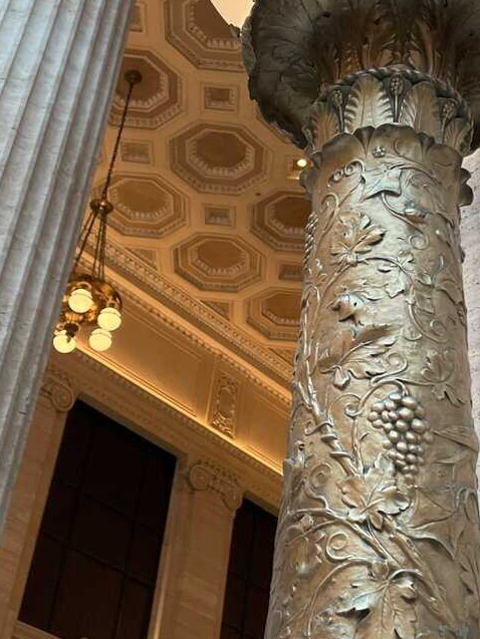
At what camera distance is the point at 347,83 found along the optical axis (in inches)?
50.4

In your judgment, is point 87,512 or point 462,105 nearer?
point 462,105

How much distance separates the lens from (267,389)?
14616 mm

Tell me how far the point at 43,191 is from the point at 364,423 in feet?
12.2

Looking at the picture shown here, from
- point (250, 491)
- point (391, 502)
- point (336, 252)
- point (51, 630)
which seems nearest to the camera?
point (391, 502)

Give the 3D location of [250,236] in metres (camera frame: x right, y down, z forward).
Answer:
(0.12, -0.90, 13.11)

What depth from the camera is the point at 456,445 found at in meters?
1.02

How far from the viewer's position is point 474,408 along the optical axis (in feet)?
6.86

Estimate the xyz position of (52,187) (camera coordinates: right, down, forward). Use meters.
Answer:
(-0.71, -0.50, 4.62)

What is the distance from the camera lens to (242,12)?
1575 mm

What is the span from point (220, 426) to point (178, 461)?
695 millimetres

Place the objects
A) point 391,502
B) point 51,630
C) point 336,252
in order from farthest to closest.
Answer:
point 51,630 > point 336,252 > point 391,502

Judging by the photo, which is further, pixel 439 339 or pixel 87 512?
pixel 87 512

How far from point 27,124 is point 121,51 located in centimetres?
76

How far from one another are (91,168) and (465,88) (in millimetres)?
3583

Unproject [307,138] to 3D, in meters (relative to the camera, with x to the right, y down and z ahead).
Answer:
(0.08, -0.20, 1.33)

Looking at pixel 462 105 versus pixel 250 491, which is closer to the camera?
pixel 462 105

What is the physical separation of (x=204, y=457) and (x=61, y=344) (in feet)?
15.0

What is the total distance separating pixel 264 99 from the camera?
138cm

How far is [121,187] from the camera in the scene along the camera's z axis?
12695mm

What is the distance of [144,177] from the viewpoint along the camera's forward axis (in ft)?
41.2

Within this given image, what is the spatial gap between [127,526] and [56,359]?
1.86 m

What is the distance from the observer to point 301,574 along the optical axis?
96 cm
